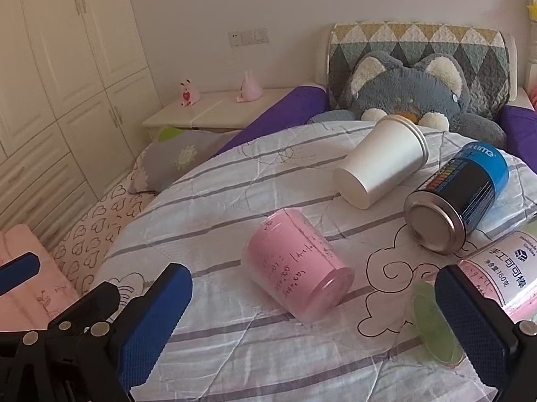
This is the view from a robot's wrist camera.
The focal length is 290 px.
In a depth image where larger numbers mean farther from the camera, which would have the larger value, the pink cup at x=298, y=270 or the grey plush cat?
=> the grey plush cat
To drag a cursor across this photo from the pink cup at x=298, y=270 to the grey plush cat, which way would you move the mouse, left or right?
=> right
To centre the white paper cup at x=381, y=164 in a zoomed-in view, which direction should the view window pan, right or left?
=> right
If only the left half of the picture were kept, would the grey plush cat be cropped out?
=> yes
A gripper sweeps horizontally across the image from the left edge to the right edge. Which does it pass first, the white paper cup at x=381, y=164 or the pink cup at x=298, y=270?
=> the pink cup
For an observer way out past the grey plush cat and the pink cup at x=298, y=270, facing the camera, which would be the background object, the pink cup at x=298, y=270 or the grey plush cat?
=> the pink cup
